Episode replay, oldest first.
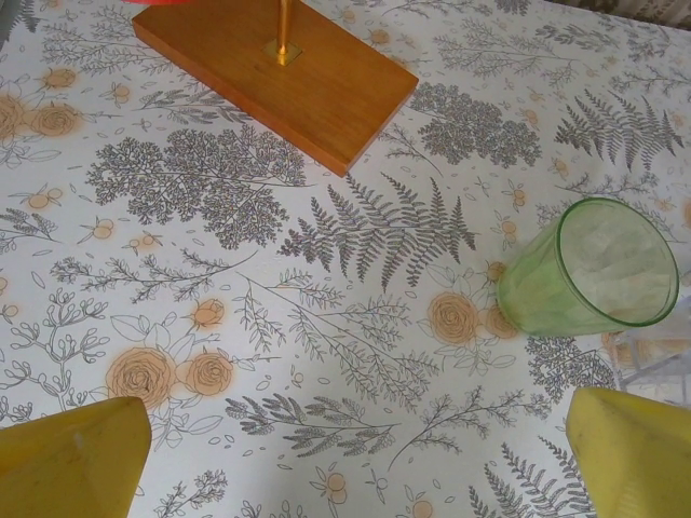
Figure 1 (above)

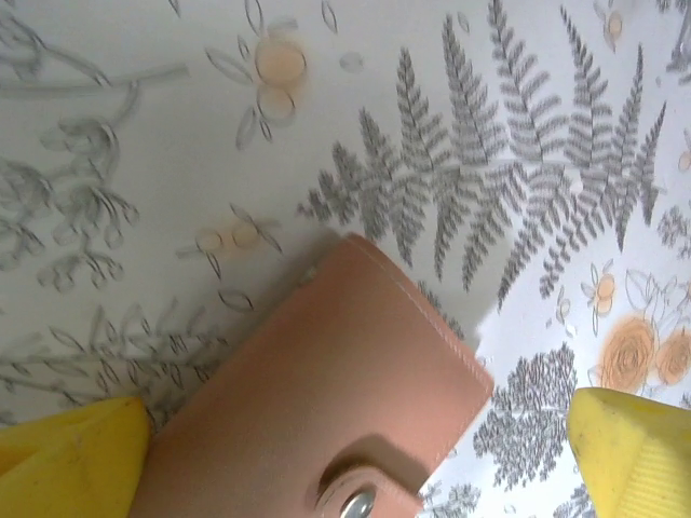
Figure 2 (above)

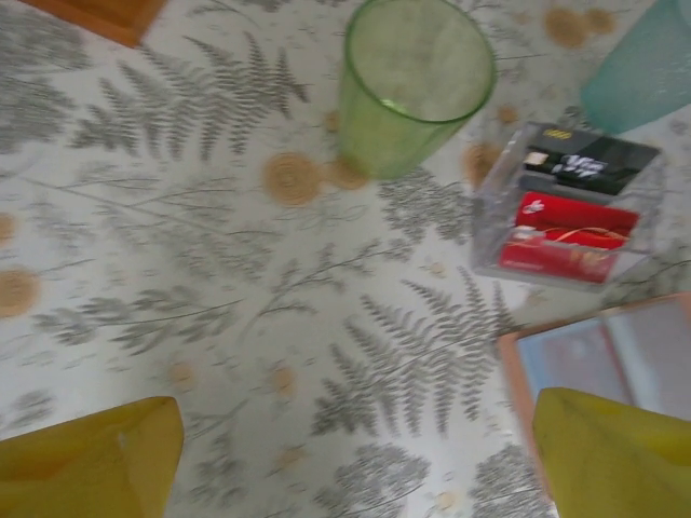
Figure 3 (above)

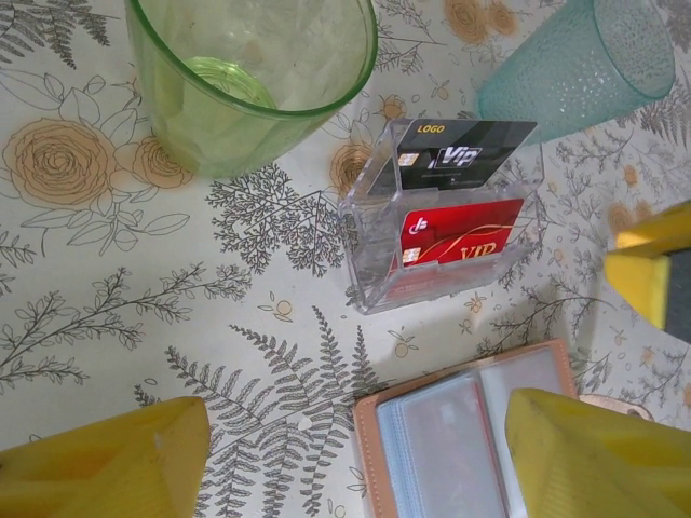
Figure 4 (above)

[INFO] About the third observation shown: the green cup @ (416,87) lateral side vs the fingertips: right
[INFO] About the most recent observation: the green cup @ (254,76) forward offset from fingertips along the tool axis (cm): 17.3
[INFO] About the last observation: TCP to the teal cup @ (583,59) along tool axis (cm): 17.7
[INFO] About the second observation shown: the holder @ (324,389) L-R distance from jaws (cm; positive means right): -0.8
